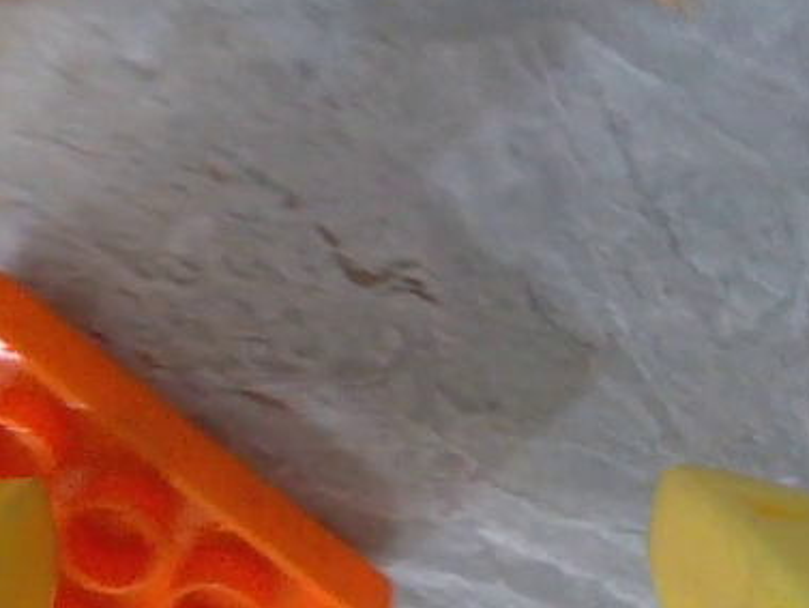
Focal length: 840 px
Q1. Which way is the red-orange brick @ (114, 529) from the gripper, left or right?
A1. left

